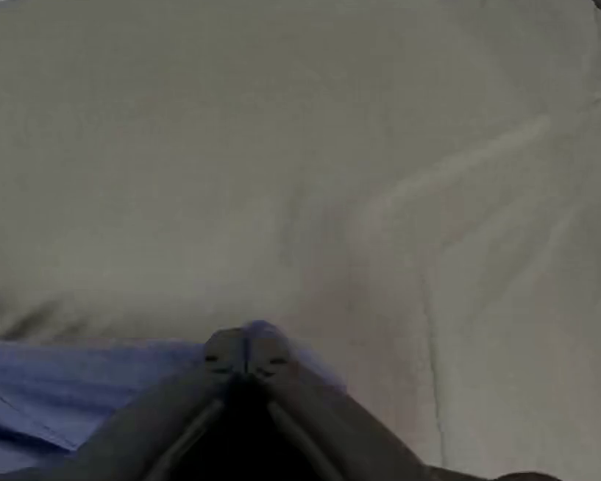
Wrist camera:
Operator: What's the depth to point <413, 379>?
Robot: Approximately 277 mm.
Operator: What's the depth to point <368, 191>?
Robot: Approximately 369 mm.
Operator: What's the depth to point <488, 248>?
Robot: Approximately 331 mm.
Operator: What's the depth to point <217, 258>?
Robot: Approximately 331 mm.
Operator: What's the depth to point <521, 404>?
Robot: Approximately 260 mm.
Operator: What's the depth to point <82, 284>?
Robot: Approximately 313 mm.
